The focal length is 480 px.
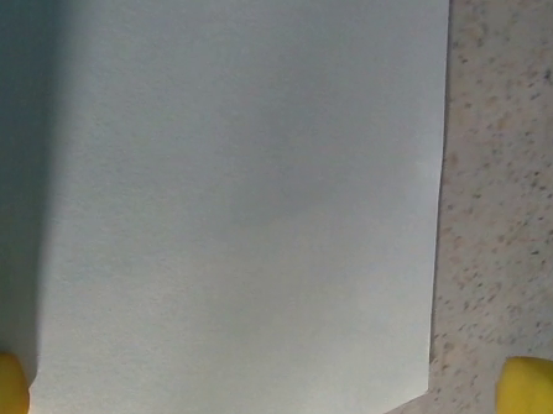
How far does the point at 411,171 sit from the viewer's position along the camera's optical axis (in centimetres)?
14.0

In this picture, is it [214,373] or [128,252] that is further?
[214,373]

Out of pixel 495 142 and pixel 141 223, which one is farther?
pixel 495 142

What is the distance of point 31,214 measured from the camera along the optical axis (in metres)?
0.085

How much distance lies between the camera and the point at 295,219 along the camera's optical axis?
0.120 metres

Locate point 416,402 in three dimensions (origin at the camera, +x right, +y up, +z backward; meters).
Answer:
(0.049, -0.069, -0.173)

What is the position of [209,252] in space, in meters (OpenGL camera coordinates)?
(-0.015, -0.010, -0.109)

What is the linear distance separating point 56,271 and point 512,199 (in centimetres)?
15.2

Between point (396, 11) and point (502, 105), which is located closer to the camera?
point (396, 11)

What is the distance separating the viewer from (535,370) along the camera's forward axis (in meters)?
0.084

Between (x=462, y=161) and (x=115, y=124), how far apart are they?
0.108 meters

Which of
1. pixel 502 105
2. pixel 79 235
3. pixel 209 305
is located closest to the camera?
pixel 79 235

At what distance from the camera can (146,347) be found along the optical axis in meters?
0.106

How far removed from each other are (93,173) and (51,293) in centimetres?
2.5

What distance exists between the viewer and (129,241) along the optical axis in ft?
0.318

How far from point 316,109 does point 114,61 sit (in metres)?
0.049

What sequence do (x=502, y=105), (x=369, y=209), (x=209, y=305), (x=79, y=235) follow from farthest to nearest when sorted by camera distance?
1. (x=502, y=105)
2. (x=369, y=209)
3. (x=209, y=305)
4. (x=79, y=235)

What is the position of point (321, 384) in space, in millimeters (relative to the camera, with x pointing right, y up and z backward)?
(13, -52, -141)

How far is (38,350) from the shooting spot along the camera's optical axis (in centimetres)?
9.2

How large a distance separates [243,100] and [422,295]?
0.093 meters

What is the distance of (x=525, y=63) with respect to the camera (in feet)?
0.517

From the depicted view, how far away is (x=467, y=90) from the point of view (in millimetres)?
145

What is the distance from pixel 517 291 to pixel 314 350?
0.101m
